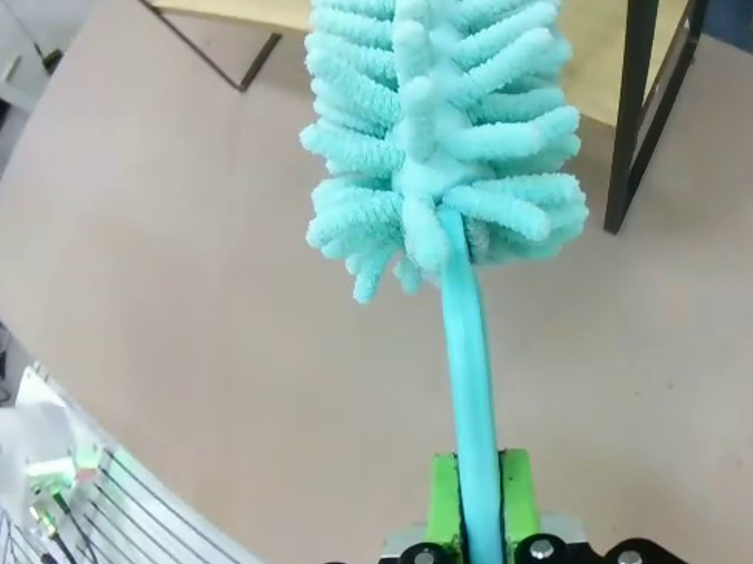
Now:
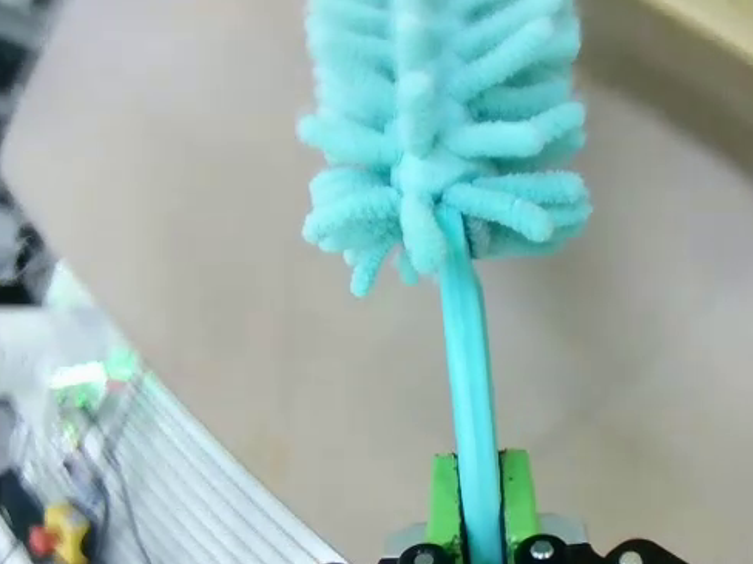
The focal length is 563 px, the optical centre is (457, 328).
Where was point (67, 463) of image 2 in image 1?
[45, 555]
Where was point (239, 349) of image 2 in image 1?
[193, 413]
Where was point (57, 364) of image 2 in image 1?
[31, 456]
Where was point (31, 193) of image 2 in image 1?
[2, 301]
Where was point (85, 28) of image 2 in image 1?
[43, 152]
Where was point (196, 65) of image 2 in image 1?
[142, 179]
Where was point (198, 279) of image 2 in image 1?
[154, 359]
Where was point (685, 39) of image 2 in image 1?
hidden
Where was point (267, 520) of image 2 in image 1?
out of view
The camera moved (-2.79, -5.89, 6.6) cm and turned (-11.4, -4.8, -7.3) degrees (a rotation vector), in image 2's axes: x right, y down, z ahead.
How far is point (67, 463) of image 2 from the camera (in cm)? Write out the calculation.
Same point in image 1: (45, 555)
Lens distortion: too large to triangulate
Depth by eye ≈ 62.3 cm
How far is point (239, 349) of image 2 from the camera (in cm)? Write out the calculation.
Same point in image 1: (193, 413)
Lens distortion: too large to triangulate
Depth by eye ≈ 38.8 cm
